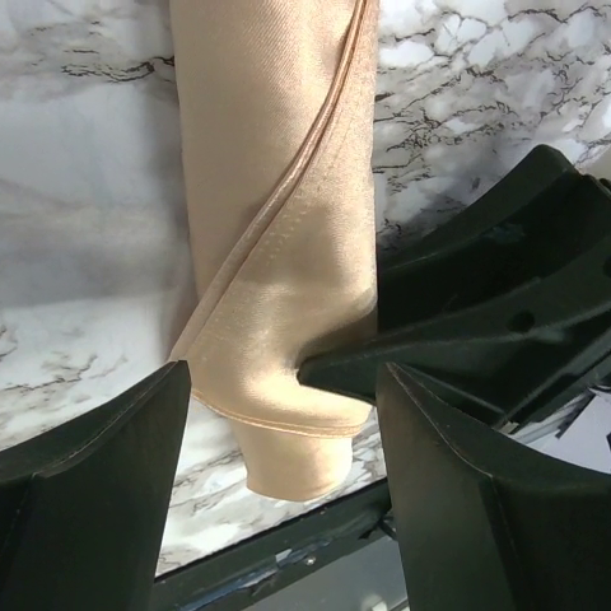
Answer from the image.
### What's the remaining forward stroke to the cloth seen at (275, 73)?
Still 37 millimetres.

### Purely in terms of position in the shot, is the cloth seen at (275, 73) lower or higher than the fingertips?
In the shot, the cloth seen at (275, 73) appears higher than the fingertips.

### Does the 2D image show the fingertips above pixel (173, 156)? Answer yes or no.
No.

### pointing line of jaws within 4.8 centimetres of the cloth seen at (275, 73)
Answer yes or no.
no

